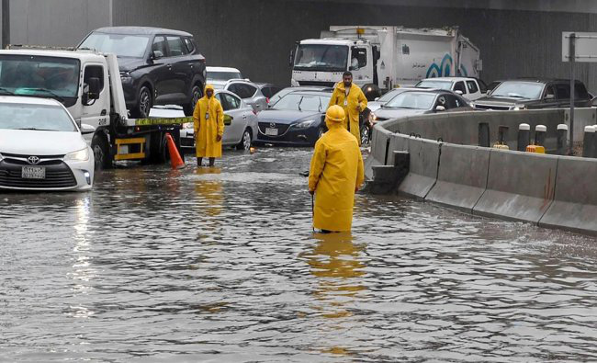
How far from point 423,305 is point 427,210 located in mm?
7890

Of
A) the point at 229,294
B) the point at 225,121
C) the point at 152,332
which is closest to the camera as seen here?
the point at 152,332

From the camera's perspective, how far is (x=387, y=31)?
47.0 metres

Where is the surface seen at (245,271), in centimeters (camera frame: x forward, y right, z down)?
(1262, -47, 80)

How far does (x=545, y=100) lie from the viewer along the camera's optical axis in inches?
1614

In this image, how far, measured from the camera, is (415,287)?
1176 cm

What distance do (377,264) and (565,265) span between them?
175 cm

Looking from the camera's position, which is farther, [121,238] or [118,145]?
[118,145]

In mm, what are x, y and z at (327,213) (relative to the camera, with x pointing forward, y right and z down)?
(15344, 312, 347)

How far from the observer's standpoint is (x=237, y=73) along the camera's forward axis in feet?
154

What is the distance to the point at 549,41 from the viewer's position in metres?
70.8

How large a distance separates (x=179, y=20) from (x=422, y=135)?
29.6m

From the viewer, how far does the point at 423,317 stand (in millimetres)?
10219

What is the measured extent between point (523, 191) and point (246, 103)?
840 inches

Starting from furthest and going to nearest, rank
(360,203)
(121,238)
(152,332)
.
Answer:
(360,203) → (121,238) → (152,332)

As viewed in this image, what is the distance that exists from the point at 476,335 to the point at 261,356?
64.0 inches

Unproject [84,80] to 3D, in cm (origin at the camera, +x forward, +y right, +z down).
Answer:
(2525, -381, -179)

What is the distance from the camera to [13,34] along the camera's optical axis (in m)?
53.9

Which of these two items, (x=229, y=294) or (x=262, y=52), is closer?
(x=229, y=294)

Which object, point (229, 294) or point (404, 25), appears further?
point (404, 25)

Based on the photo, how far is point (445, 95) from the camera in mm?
37375

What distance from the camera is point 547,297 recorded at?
37.0 ft

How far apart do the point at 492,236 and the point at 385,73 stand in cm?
3125
